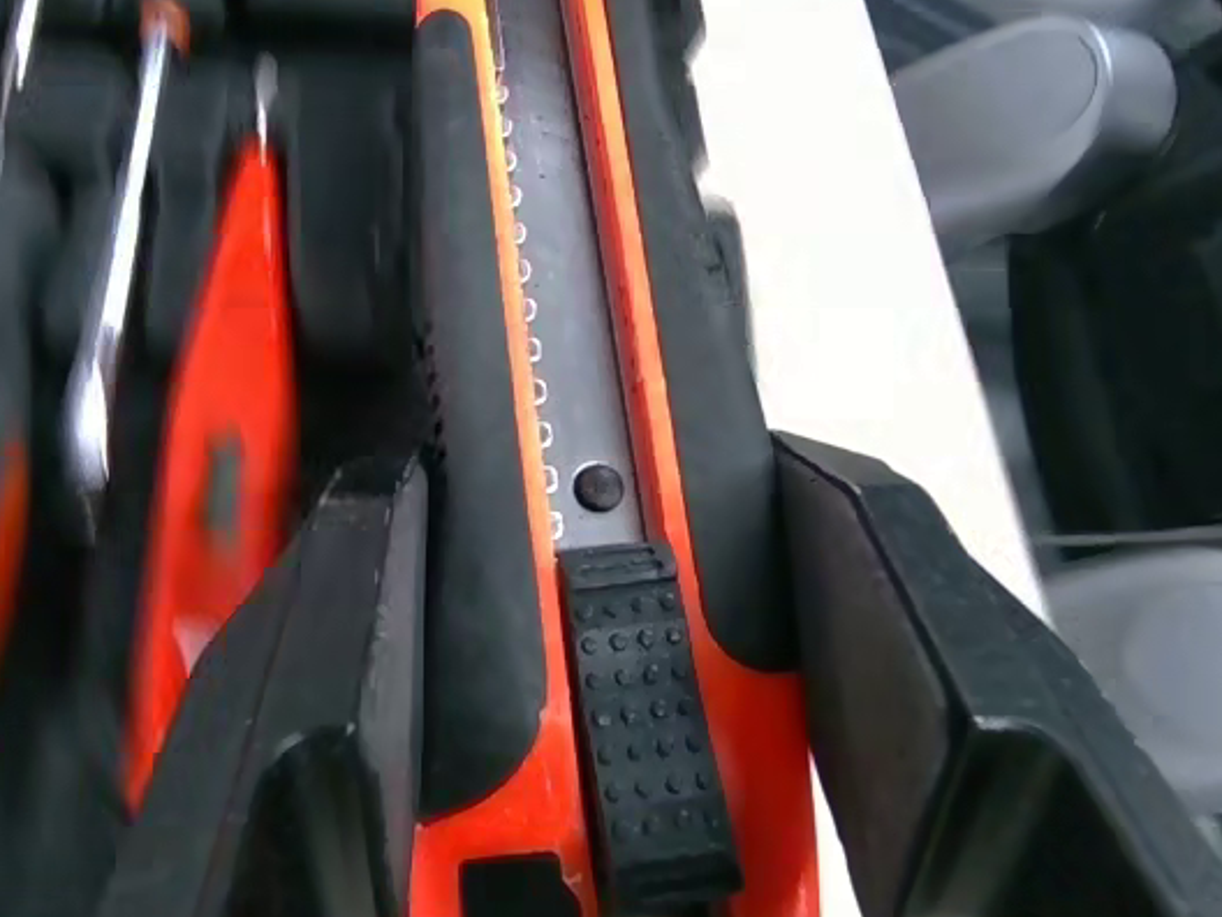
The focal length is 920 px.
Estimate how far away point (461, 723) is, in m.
0.081
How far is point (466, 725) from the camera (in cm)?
8.1
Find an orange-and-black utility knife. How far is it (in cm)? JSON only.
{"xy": [619, 767], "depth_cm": 7.9}
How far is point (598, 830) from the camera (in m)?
0.078
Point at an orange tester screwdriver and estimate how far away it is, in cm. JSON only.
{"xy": [227, 487], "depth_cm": 12.8}
